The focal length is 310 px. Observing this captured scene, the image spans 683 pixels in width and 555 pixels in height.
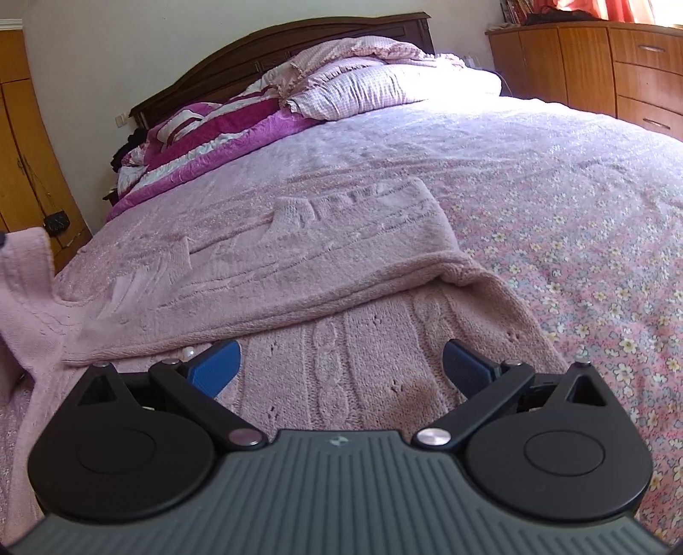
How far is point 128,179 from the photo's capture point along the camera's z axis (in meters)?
1.682

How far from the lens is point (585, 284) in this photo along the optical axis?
0.171 metres

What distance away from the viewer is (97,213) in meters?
2.158

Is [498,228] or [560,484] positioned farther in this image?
[498,228]

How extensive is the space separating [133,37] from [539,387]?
2.676m

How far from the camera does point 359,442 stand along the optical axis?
56 mm

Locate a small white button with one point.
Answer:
(189,352)

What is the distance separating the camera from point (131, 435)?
49 mm

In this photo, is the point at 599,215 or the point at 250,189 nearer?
the point at 599,215

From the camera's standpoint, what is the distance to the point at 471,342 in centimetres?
16.1

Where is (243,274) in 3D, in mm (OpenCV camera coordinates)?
(-83, 6, 271)

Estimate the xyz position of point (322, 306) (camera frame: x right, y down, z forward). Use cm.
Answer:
(-1.1, 2.6, 21.3)

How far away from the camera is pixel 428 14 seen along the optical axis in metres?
1.632

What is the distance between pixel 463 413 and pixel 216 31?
7.792ft

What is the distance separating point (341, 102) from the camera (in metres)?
1.106

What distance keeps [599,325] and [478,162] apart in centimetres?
31.2

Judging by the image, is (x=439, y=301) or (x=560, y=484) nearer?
(x=560, y=484)

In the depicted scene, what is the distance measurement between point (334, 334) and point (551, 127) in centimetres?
60.3
